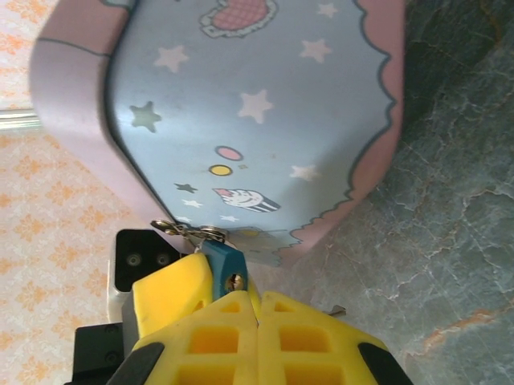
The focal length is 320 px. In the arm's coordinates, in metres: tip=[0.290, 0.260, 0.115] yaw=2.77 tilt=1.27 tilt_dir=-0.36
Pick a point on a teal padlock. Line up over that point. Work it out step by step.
Teal padlock: pixel (227, 265)
Going straight down, the gripper lands at: (509, 246)
Error right in the image ~ -0.023 m
Error up in the image ~ -0.001 m
Image right, in the arm's axes = (cos(yaw), sin(yaw)) = (cos(2.77), sin(2.77)) = (-0.932, 0.363)
Image up, in the arm's axes = (-sin(yaw), cos(yaw)) = (-0.363, -0.932)
Move = error right * image right + error up * image up = -0.023 * (-0.932, 0.363) + (-0.001) * (-0.363, -0.932) = (0.022, -0.007) m
Target = tip + move = (0.290, 0.260) + (0.022, -0.007) = (0.312, 0.253) m
Distance to move = sqrt(0.022**2 + (-0.007)**2) = 0.023 m
Lined up before the move (within 0.02 m)? 0.023 >= 0.02, so no
